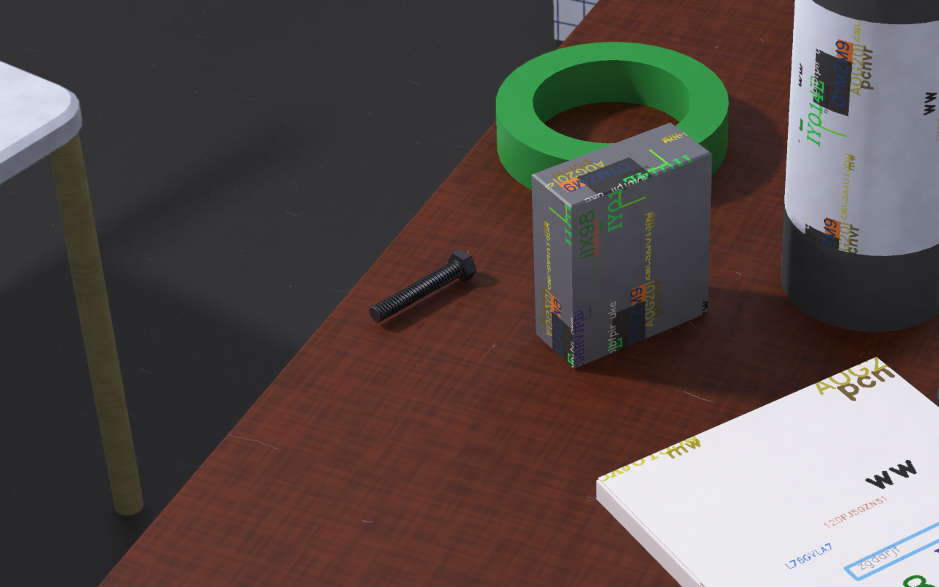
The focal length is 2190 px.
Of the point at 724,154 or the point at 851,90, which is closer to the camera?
the point at 851,90

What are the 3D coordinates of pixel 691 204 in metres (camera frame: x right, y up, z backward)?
(0.092, 0.037, -0.909)

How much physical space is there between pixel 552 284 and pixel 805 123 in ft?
0.406

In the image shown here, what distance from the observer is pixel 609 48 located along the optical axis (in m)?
1.088

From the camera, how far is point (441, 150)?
2637 millimetres

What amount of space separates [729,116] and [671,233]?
18.3 centimetres

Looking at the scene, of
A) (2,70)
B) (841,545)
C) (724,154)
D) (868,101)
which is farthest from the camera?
(2,70)

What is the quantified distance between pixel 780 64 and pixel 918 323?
224mm

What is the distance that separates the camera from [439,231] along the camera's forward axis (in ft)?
3.309

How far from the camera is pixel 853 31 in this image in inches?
33.60

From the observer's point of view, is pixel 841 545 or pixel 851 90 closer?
pixel 841 545

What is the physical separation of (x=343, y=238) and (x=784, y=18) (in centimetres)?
138.0

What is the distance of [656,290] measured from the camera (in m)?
0.924

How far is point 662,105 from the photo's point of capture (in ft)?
3.551

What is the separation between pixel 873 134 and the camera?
877 mm

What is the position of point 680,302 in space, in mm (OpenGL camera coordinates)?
(90, -4, -936)

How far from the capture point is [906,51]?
33.56 inches
